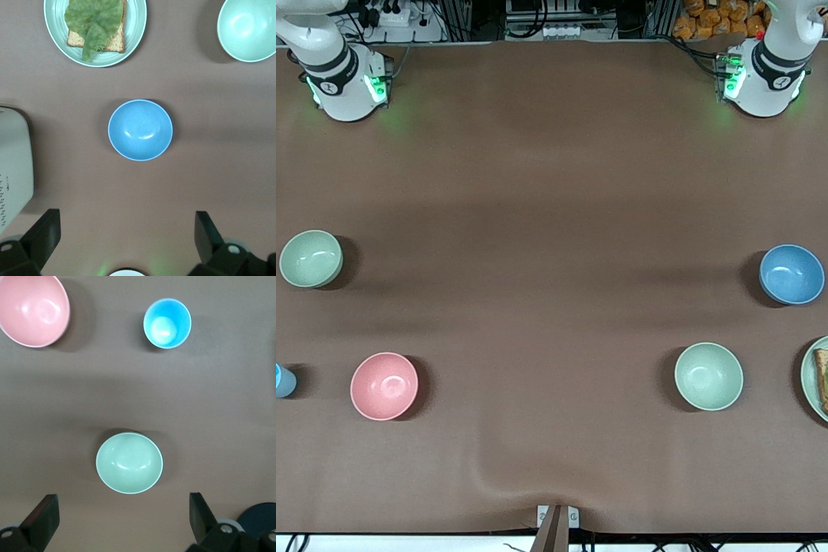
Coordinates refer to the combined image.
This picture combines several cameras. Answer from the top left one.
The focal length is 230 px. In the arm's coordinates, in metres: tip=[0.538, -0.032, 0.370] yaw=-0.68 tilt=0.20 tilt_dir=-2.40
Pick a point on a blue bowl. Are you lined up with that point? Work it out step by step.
Blue bowl: pixel (139, 129)
Going straight down, the gripper lands at: (142, 119)
Offset right in the picture ≈ -0.006 m
Offset up in the picture ≈ -0.024 m
Picture right, in the arm's axes = (cos(yaw), sin(yaw)) = (cos(-0.68), sin(-0.68)) = (0.778, -0.629)
Picture up, in the arm's axes = (-sin(yaw), cos(yaw)) = (0.629, 0.778)
Move = offset right × picture right + offset up × picture up = -0.006 × (0.778, -0.629) + (-0.024) × (0.629, 0.778) = (-0.020, -0.015) m
Goal = tip + move = (0.538, -0.032) + (-0.020, -0.015) = (0.518, -0.047) m
Length of the move = √((-0.020)² + (-0.015)²) = 0.025 m
Lined up (within 0.02 m)? 0.025 ≥ 0.02, so no
